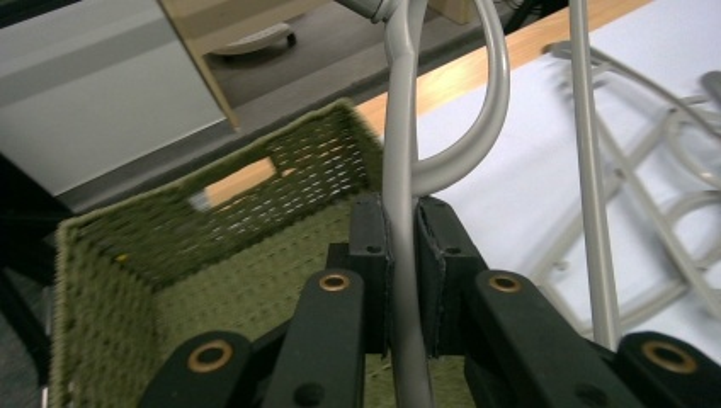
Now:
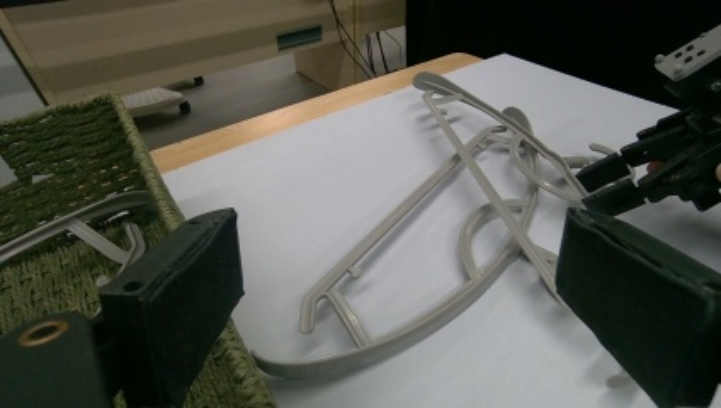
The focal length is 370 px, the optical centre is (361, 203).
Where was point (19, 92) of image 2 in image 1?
[166, 43]
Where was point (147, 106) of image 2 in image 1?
[258, 40]
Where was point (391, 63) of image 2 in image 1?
out of view
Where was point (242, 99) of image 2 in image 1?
[345, 26]
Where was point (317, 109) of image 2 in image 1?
[475, 69]
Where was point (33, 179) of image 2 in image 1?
[283, 173]
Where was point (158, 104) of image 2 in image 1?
[268, 38]
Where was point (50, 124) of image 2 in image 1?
[301, 131]
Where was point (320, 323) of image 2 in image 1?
hidden
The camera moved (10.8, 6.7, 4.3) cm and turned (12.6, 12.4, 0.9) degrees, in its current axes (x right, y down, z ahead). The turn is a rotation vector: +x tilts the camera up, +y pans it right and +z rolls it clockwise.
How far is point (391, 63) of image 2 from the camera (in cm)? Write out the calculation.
Same point in image 1: out of view, so can't triangulate
Estimated depth ≈ 196.7 cm
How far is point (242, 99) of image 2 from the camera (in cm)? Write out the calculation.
Same point in image 1: (345, 26)
Lens distortion: small
Without the rotation = (345, 26) rotated by (-12.6, -12.4, -0.9) degrees = (265, 115)
Disparity in x = 265 - 242 = 23 px
Pixels from centre = 265 - 361 = -96 px
Depth = (focal length * move right - pixels from centre * move ahead) / disparity = (370 * 10.8 - (-96) * 4.3) / 23 = (3996 - (-412.8)) / 23 = 4408.8 / 23 = 191.7 cm
